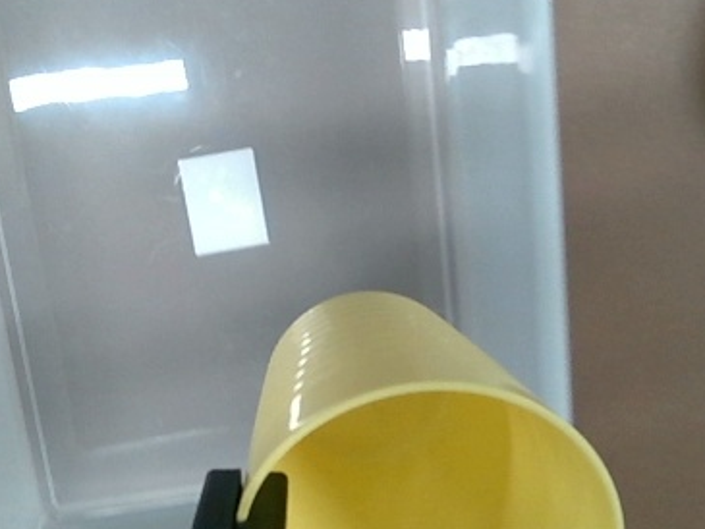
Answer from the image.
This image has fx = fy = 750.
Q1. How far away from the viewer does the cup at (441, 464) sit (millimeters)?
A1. around 213mm

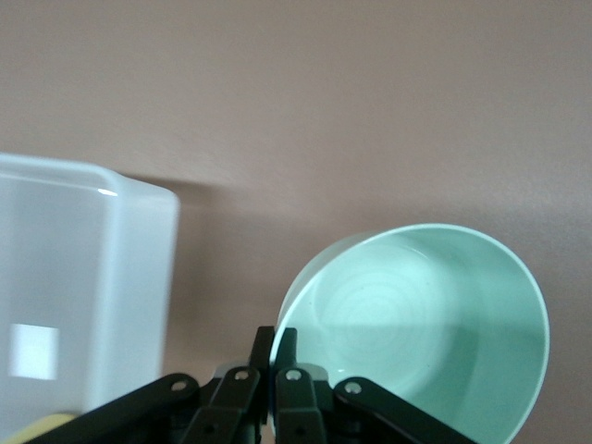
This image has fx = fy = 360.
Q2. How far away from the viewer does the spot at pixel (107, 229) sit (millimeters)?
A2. around 285mm

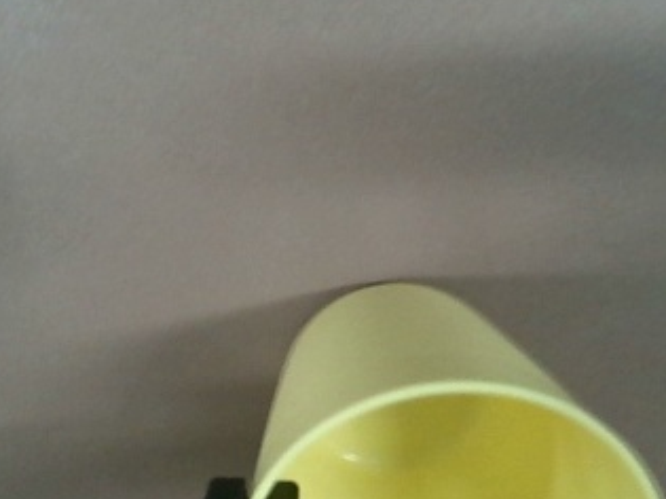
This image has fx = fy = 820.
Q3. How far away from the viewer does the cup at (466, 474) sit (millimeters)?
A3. around 207mm

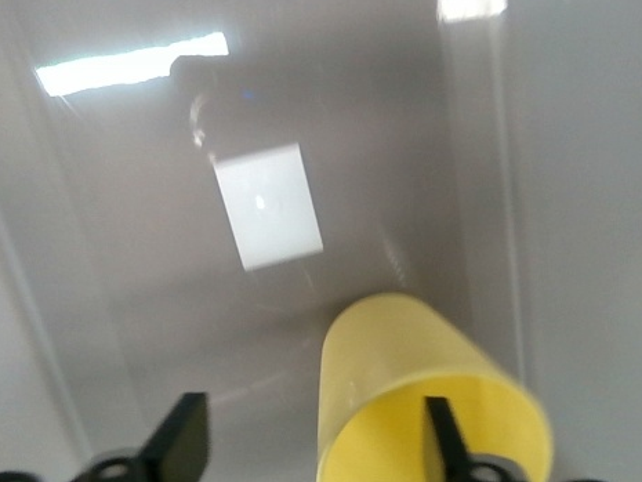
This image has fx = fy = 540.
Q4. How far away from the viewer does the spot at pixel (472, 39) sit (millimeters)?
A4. around 210mm

